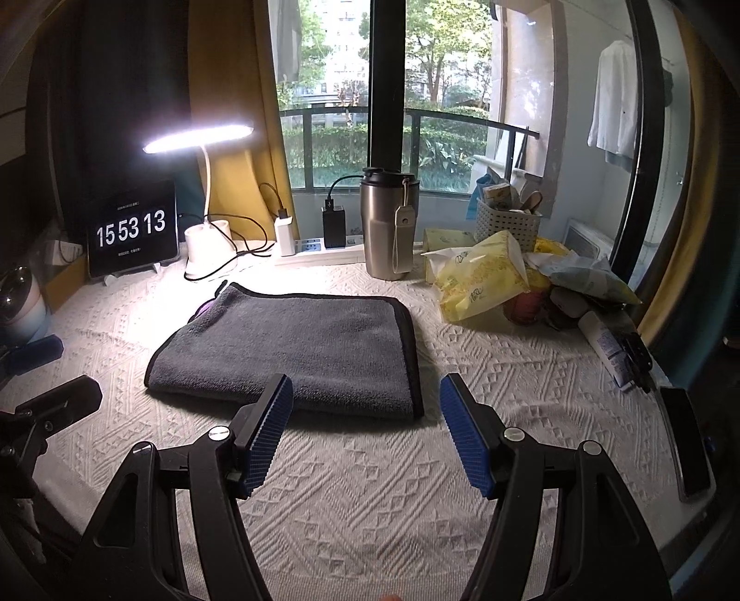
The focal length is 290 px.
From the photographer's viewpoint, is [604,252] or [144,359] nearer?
[144,359]

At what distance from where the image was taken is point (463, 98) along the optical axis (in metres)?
1.899

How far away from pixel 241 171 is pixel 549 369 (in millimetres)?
554

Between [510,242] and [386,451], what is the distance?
0.900 ft

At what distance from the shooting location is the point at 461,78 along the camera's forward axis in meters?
1.810

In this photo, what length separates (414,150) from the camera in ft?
5.990

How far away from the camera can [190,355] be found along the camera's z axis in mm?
281

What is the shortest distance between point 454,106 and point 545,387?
2.465 m

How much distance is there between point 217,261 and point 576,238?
2312 millimetres

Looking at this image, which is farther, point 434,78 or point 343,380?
point 434,78

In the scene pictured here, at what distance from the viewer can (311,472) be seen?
7.68 inches

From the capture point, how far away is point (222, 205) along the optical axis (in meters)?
0.477

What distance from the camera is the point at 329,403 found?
0.765 ft

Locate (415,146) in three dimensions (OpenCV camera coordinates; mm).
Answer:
(353, -1111, 1802)

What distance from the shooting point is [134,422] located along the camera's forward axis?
20.5 cm

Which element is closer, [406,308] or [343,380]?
[343,380]

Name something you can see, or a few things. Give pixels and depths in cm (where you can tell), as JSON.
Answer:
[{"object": "phone", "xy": [685, 430]}, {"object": "steel tumbler", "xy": [389, 227], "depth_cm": 39.0}]

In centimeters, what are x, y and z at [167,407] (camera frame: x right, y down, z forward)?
(-20.8, 11.0, 23.0)
